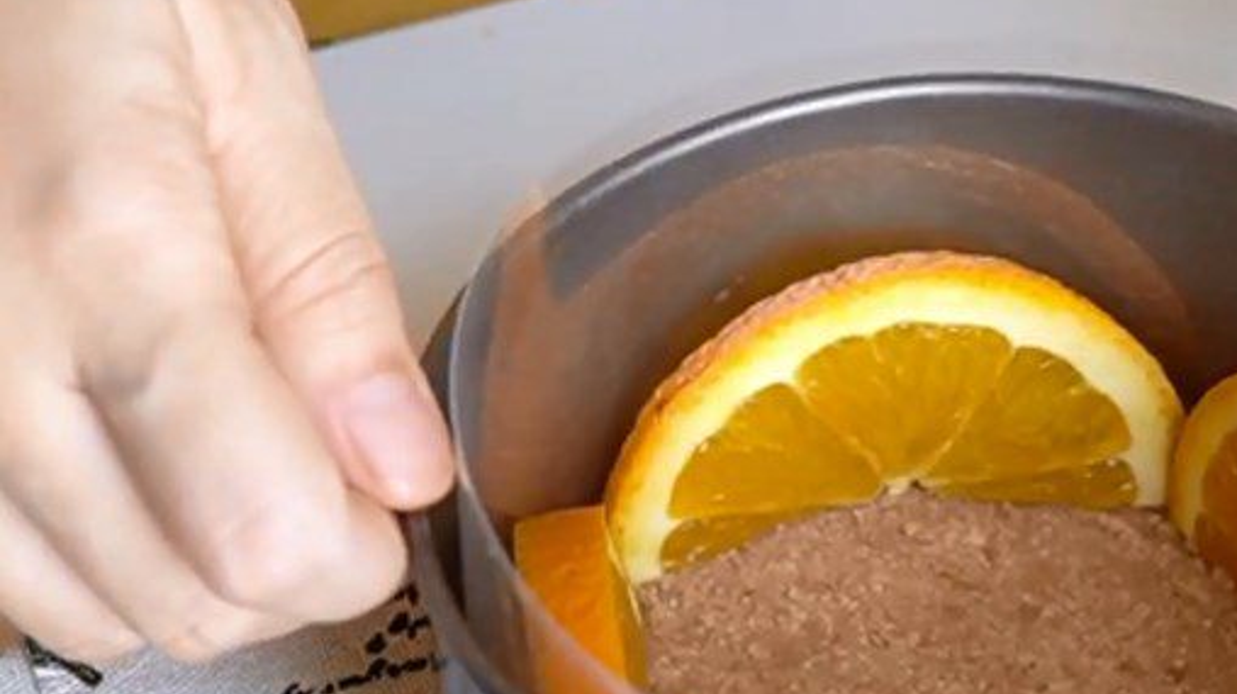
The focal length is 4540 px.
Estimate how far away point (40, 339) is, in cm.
52.8
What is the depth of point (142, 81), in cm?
54.0
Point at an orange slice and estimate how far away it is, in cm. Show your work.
Pixel: (894, 407)
Endpoints: (617, 461), (1157, 364)
Size in the image = sqrt((1157 - 617)^2 + (461 - 364)^2) = 549 px
True size: about 7.5 cm
Distance = focal length * true size / size in the image = 4540 * 7.5 / 549 = 62.0 cm
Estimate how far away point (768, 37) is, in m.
0.73
